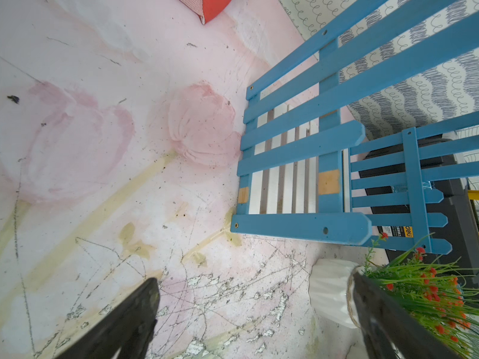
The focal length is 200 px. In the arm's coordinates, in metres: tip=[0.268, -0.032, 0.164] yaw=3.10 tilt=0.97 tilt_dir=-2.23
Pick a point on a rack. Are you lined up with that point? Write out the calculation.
Rack: pixel (300, 149)
Where the gripper would land, going straight down: (161, 259)
Gap right in the picture ≈ 0.087 m
Gap up in the picture ≈ 0.100 m
Picture right, in the arm's axes = (cos(yaw), sin(yaw)) = (cos(3.10), sin(3.10)) = (-0.999, 0.042)
Picture up, in the arm's axes = (-sin(yaw), cos(yaw)) = (-0.042, -0.999)
Move = gap right × picture right + gap up × picture up = 0.087 × (-0.999, 0.042) + 0.100 × (-0.042, -0.999) = (-0.091, -0.096) m
Goal = tip + move = (0.268, -0.032) + (-0.091, -0.096) = (0.177, -0.128) m
Length of the move = √((-0.091)² + (-0.096)²) = 0.132 m
Lined up (within 0.02 m)? 0.132 ≥ 0.02, so no
